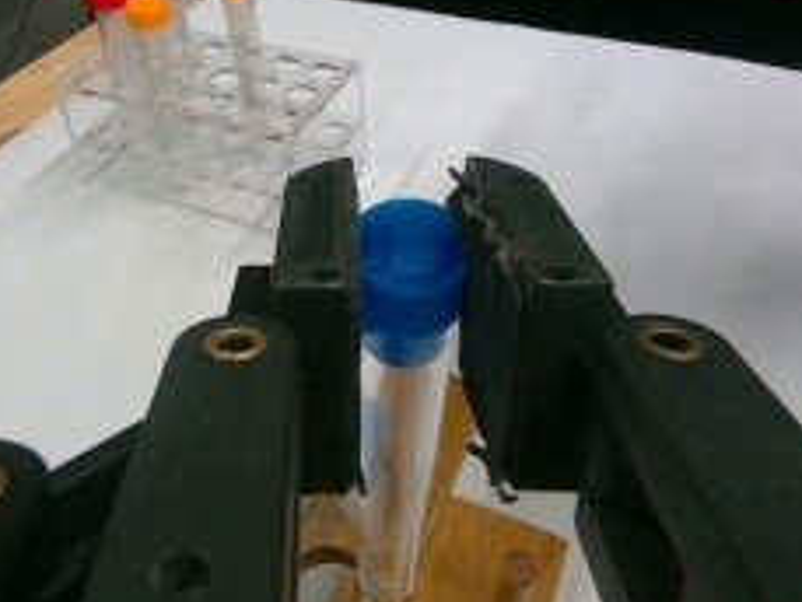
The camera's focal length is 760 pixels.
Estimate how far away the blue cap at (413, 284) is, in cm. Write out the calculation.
True span ≈ 2.1 cm
Edge pixels: (413, 201), (413, 365)
Span in the image = 365 - 201 = 164 px
Distance from the camera = focal length · true span / span in the image = 760 · 2.1 / 164 = 9.7 cm
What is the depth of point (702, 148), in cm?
45.1
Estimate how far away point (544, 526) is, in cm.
28.0
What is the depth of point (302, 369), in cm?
7.6
